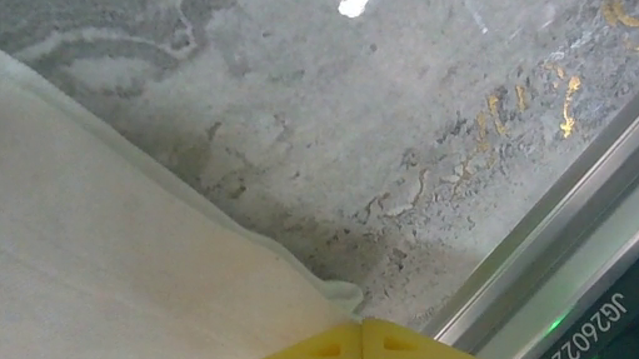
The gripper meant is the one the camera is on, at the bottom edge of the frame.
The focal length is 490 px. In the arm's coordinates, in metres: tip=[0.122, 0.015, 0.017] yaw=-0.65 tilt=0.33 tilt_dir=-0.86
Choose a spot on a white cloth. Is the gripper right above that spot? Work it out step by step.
White cloth: at (109, 293)
Spot straight below the gripper: (344, 307)
Gap right in the picture ≈ -0.041 m
Gap up in the picture ≈ 0.021 m
Picture right, in the arm's axes = (cos(yaw), sin(yaw)) = (cos(-0.65), sin(-0.65)) = (0.796, -0.605)
Picture up, in the arm's axes = (-sin(yaw), cos(yaw)) = (0.605, 0.796)
Move = gap right × picture right + gap up × picture up = -0.041 × (0.796, -0.605) + 0.021 × (0.605, 0.796) = (-0.020, 0.042) m
Goal = tip + move = (0.122, 0.015) + (-0.020, 0.042) = (0.102, 0.057) m
Length of the move = √((-0.020)² + 0.042²) = 0.047 m
Lined up (within 0.02 m)? 0.047 ≥ 0.02, so no
